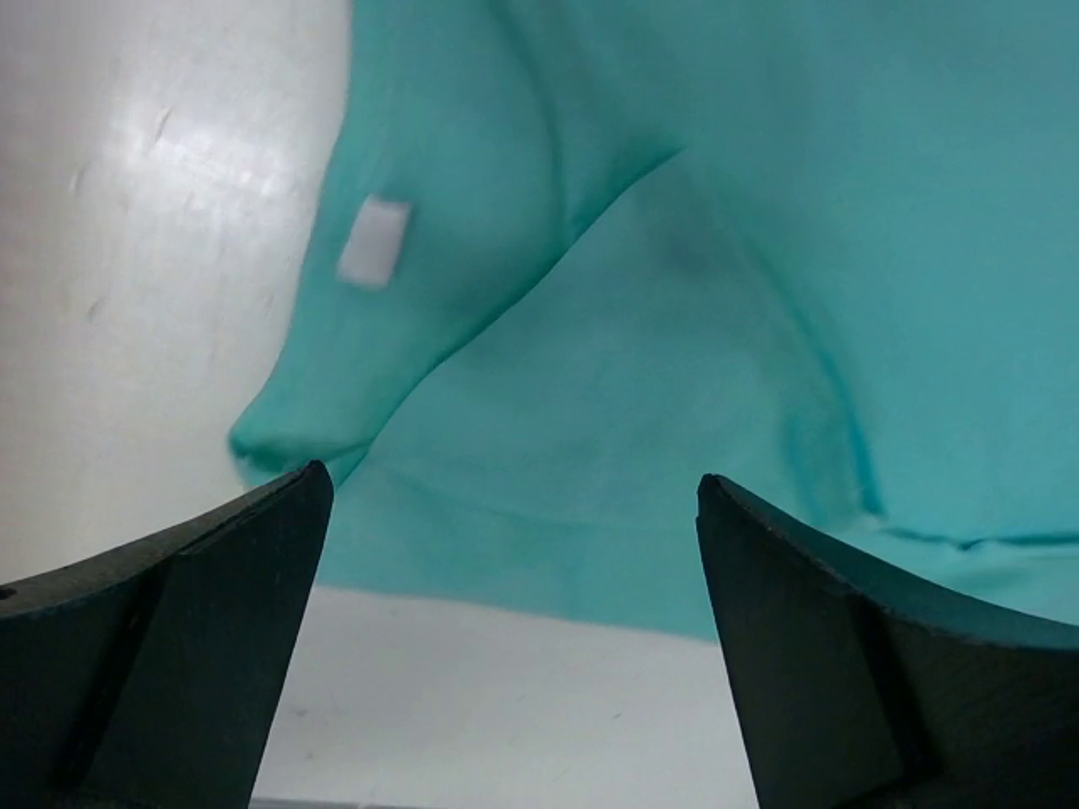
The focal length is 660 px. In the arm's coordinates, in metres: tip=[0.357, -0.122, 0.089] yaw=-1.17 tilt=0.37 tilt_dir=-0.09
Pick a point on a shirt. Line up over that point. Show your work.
Shirt: pixel (708, 253)
Where the gripper would land: (477, 337)
Gap right in the picture ≈ 0.074 m
Gap up in the picture ≈ 0.026 m
Picture right, in the arm's axes = (cos(yaw), sin(yaw)) = (cos(-1.17), sin(-1.17)) = (0.390, -0.921)
Picture up, in the arm's axes = (-sin(yaw), cos(yaw)) = (0.921, 0.390)
Move = gap right × picture right + gap up × picture up = 0.074 × (0.390, -0.921) + 0.026 × (0.921, 0.390) = (0.053, -0.058) m
New position = tip + move = (0.357, -0.122) + (0.053, -0.058) = (0.410, -0.180) m
Length of the move = √(0.053² + (-0.058)²) = 0.079 m
Lined up already (within 0.02 m)? 0.079 ≥ 0.02, so no
